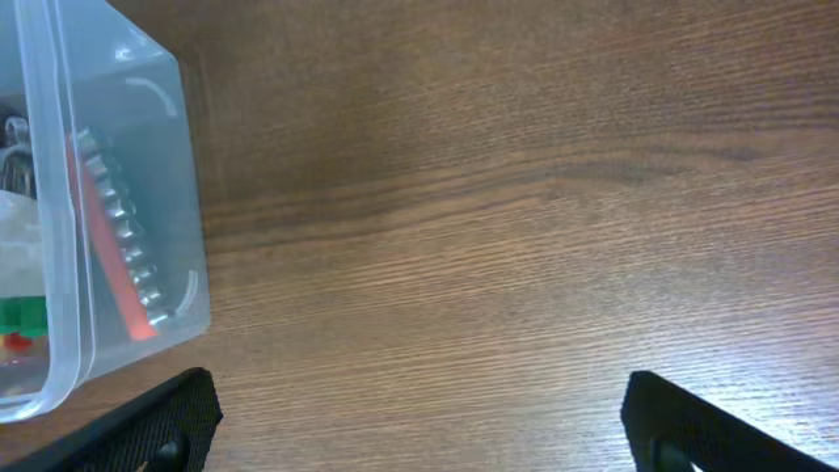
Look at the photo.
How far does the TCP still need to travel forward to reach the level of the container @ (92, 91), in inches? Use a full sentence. Along the gripper's pointing direction, the container @ (92, 91) lies ahead of the fingertips by 7.6 in.
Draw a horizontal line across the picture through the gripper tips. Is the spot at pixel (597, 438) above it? No.
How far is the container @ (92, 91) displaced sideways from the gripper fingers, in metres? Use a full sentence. With respect to the gripper tips, the lateral displacement of the container @ (92, 91) is 0.196 m to the left.
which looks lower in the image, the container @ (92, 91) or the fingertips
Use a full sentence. The fingertips are lower in the image.
